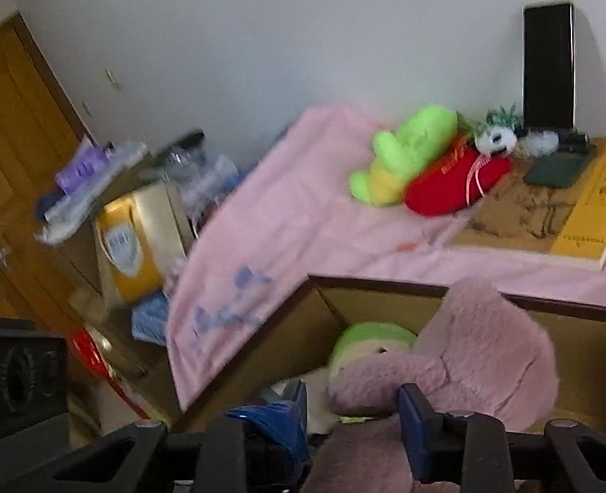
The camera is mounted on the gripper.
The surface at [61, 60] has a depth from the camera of 179 cm.
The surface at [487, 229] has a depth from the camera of 49 cm.
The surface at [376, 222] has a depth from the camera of 65 cm.
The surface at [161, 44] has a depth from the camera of 114 cm.
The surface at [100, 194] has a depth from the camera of 106 cm.
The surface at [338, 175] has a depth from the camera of 76 cm.
